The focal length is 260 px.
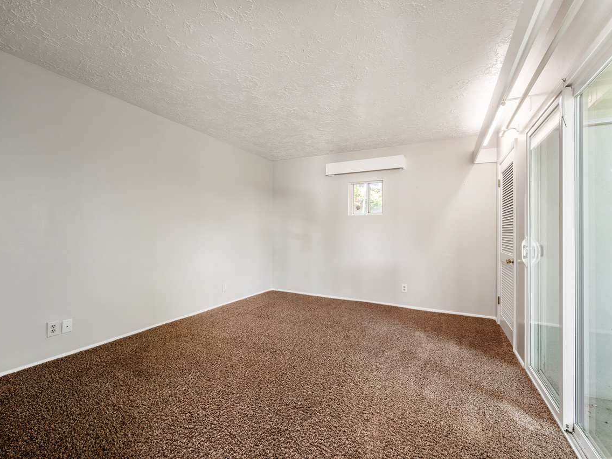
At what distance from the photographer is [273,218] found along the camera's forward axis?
511 centimetres

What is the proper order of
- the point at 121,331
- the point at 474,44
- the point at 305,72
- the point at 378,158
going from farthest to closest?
the point at 378,158
the point at 121,331
the point at 305,72
the point at 474,44

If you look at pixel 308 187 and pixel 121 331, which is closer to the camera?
pixel 121 331

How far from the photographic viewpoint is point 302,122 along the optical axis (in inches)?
130

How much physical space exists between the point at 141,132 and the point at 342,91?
88.4 inches

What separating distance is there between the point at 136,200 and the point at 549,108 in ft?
11.9

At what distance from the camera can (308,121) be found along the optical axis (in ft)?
10.7

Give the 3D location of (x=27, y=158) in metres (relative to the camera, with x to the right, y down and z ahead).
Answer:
(-2.26, -0.58, 2.12)

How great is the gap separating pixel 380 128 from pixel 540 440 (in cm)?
320

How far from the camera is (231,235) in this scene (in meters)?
4.20

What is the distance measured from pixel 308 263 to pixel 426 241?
200 centimetres

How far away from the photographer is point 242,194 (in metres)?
4.40

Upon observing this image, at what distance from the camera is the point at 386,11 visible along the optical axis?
5.30ft

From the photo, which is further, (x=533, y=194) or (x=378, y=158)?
(x=378, y=158)

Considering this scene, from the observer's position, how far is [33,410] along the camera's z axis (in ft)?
5.21

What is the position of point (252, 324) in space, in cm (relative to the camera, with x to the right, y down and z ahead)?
(-65, 114, 317)

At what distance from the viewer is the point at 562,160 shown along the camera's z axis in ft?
4.77

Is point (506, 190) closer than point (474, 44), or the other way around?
point (474, 44)

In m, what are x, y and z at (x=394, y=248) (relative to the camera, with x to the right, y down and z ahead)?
(1.37, 0.29, 4.14)

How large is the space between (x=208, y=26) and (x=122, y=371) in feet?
8.52

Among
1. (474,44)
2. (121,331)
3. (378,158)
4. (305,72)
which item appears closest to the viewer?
(474,44)

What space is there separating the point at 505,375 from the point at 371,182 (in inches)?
120

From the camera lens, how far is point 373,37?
184 cm
